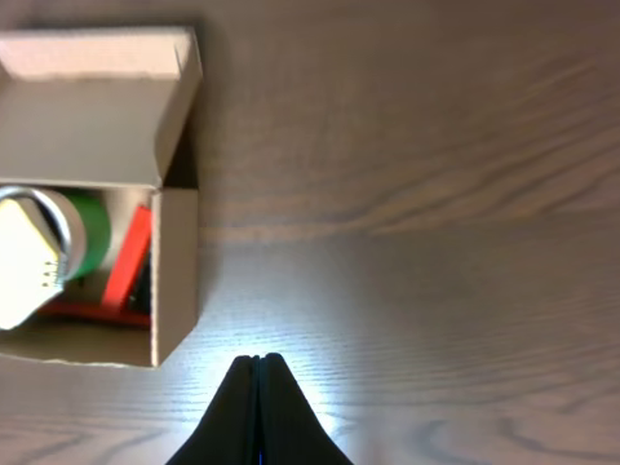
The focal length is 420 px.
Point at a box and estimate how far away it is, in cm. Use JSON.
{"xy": [60, 115], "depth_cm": 36.6}
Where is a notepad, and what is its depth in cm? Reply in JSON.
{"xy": [4, 252], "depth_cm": 32.4}
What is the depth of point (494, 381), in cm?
37.8
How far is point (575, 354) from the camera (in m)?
0.366
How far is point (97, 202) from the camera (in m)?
0.408
